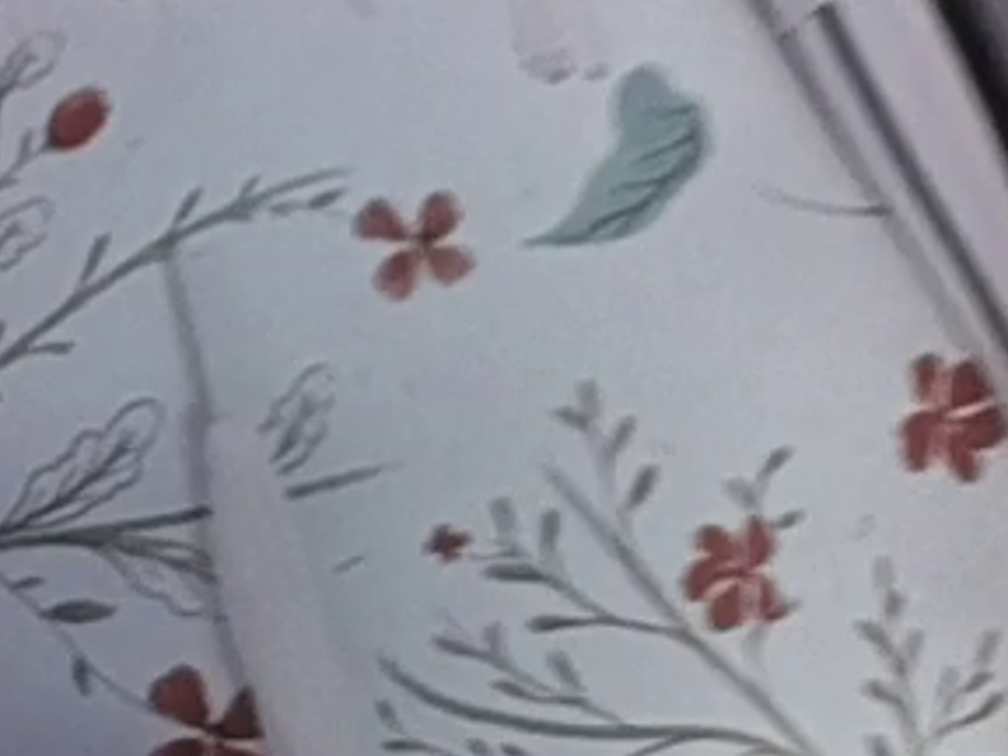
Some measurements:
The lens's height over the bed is 12 centimeters.
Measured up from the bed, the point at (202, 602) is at 0 centimeters.
